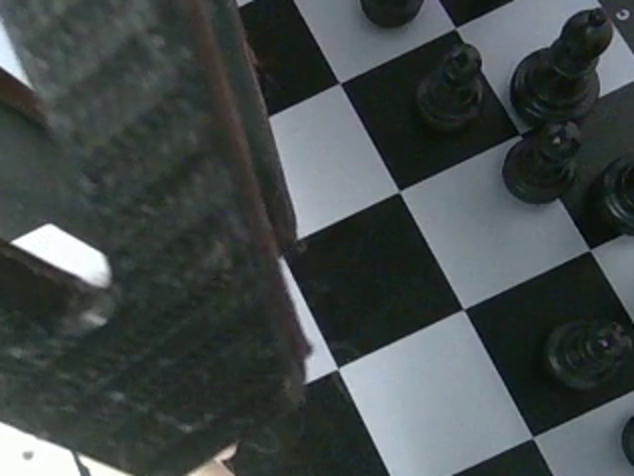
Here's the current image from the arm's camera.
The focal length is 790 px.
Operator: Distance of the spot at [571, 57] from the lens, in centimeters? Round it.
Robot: 17 cm
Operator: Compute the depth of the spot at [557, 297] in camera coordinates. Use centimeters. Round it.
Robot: 18 cm
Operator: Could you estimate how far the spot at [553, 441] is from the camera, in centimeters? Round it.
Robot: 18 cm
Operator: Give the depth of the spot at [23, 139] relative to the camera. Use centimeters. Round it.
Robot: 9 cm
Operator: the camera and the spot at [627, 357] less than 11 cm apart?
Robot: No
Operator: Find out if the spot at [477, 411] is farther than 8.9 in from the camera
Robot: No
